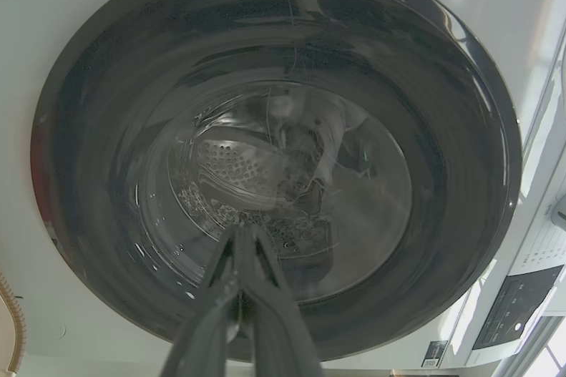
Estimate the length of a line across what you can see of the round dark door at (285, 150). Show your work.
Physical size ≈ 43.8 cm
Edges: (34, 119), (519, 180)
Size in the image = √((519 − 34)² + (180 − 119)²) = 489 px
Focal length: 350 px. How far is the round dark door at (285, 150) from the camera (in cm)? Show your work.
Distance = focal length × physical size ÷ size in the image = 350 × 43.8 ÷ 489 = 31.3 cm
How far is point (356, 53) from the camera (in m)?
0.270
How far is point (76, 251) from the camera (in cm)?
39.2
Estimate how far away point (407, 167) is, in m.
0.323
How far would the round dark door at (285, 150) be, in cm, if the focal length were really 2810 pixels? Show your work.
Distance = focal length × physical size ÷ size in the image = 2810 × 43.8 ÷ 489 = 251.7 cm
